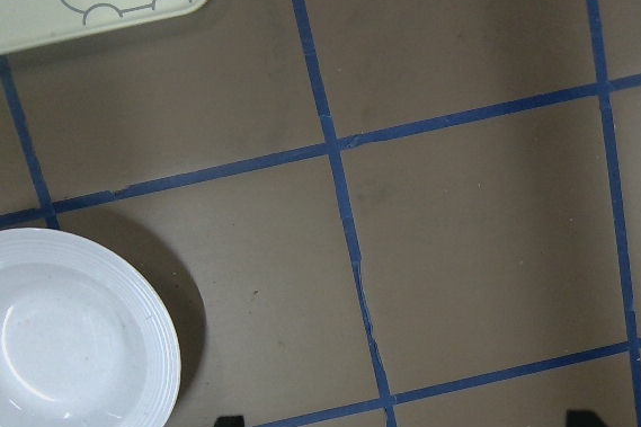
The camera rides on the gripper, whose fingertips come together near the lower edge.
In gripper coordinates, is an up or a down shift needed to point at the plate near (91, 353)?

Down

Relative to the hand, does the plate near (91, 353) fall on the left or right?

Left

